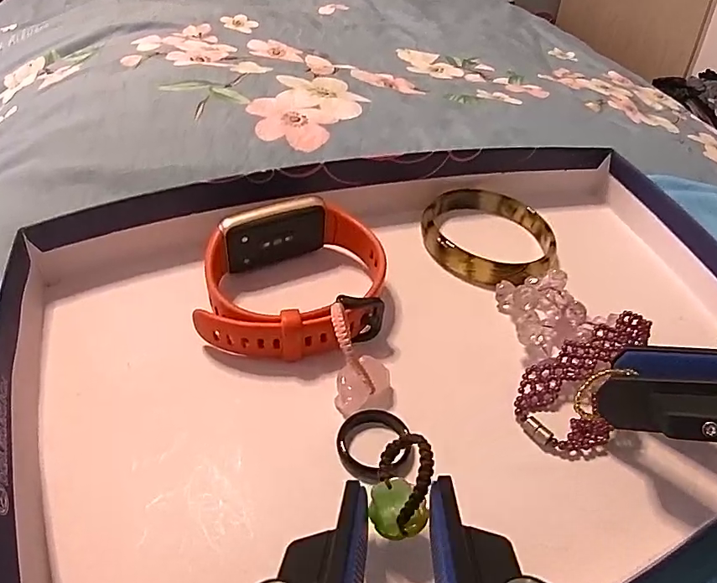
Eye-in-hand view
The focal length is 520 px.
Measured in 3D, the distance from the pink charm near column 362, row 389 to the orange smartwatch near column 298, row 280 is 2.4 inches.
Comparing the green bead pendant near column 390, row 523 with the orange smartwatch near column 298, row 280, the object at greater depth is the orange smartwatch.
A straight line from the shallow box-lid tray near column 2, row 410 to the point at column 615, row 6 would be 98.6 inches long.
